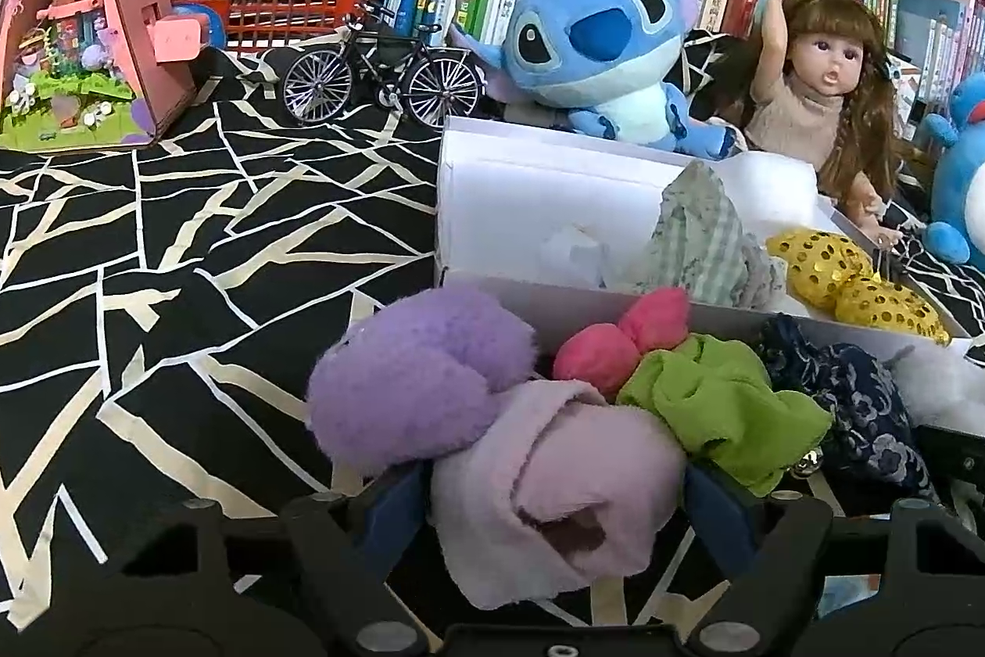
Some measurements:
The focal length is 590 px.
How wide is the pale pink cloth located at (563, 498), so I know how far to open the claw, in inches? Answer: 2.6
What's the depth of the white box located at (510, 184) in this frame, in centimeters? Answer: 37.3
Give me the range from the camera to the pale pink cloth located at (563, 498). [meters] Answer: 0.128
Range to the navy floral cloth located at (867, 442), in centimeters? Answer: 19.3
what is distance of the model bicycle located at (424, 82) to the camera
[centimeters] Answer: 45.6
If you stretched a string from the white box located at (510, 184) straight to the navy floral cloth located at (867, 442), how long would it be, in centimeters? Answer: 26.9
